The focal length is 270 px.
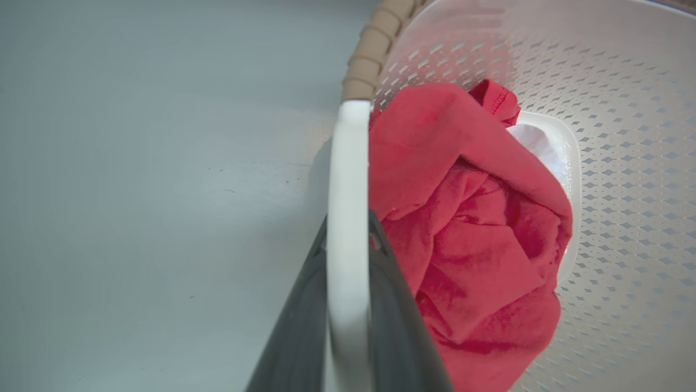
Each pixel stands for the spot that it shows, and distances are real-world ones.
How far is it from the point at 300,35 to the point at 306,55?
0.050 ft

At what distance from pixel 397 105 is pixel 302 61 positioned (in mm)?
103

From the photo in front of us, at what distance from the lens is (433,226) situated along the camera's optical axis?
5.01 inches

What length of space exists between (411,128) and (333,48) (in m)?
0.114

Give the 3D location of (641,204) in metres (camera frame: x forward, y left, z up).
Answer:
(0.217, -0.254, 0.003)

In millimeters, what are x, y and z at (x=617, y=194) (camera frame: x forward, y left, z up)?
(234, -248, 13)

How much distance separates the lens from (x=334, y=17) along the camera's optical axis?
197 millimetres

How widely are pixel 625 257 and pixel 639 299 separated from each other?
38 mm

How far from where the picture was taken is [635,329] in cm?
20.9

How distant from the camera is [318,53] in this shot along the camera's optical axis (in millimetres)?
196

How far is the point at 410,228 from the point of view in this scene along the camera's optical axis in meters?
0.128

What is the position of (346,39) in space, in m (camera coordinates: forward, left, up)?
(0.202, 0.001, 0.130)

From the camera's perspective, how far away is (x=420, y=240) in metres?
0.126

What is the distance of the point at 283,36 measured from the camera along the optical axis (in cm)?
18.9

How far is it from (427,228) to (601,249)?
0.793 feet

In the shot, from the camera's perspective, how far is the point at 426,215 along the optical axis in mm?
128

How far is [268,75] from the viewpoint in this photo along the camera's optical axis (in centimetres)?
19.0
